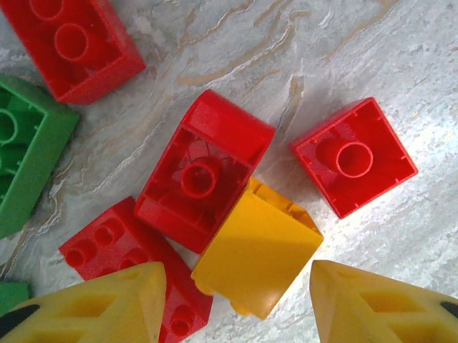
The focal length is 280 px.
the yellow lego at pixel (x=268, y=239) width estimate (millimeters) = 31
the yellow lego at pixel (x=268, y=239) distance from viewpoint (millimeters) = 96
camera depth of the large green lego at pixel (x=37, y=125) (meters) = 0.112
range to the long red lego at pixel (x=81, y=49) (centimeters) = 10.4
